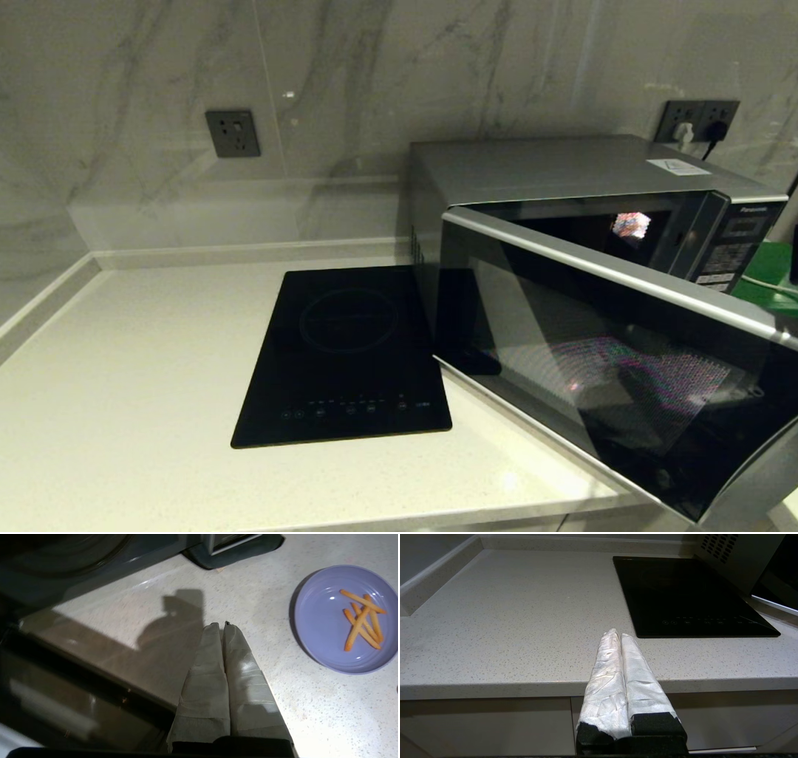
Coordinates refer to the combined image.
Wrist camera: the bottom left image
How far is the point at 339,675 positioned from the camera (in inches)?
15.49

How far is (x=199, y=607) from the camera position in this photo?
0.399 metres

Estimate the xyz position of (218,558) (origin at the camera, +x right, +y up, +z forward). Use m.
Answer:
(0.034, 0.155, 0.389)

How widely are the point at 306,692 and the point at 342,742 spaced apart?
104mm

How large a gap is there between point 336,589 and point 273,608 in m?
0.122

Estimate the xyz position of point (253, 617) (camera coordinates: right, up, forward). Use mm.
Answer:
(98, 51, 397)

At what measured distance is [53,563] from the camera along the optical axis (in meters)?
0.359

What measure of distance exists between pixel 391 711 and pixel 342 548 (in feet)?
1.014

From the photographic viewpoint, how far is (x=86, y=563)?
35.7 cm

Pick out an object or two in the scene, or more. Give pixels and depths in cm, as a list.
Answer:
- counter (170, 605): 39.9 cm

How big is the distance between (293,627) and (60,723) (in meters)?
0.442

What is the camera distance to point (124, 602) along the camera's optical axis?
0.399 m

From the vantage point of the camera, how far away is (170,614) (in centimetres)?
39.7

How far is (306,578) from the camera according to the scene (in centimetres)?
40.5

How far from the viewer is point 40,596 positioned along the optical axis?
36.2 cm
